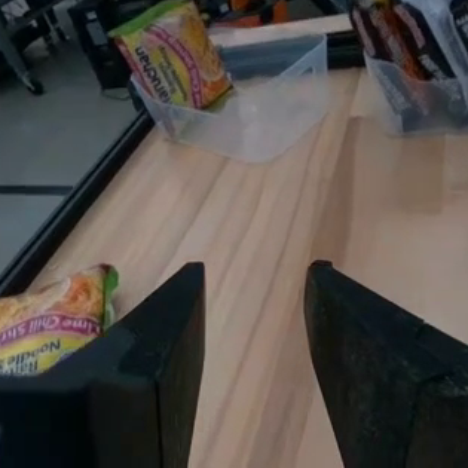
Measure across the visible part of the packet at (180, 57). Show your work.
Real size ≈ 9.8 cm
Endpoints: (139, 81), (210, 40)
Size in the image = √((210 - 139)² + (81 - 40)²) = 82 px
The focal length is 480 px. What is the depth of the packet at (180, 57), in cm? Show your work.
Depth = focal length × real size / size in the image = 480 × 9.8 / 82 = 57.4 cm
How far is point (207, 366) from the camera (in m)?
0.317
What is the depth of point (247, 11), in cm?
220.3
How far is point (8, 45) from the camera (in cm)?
338.7
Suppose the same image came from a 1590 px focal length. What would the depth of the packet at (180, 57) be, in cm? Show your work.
Depth = focal length × real size / size in the image = 1590 × 9.8 / 82 = 190.0 cm
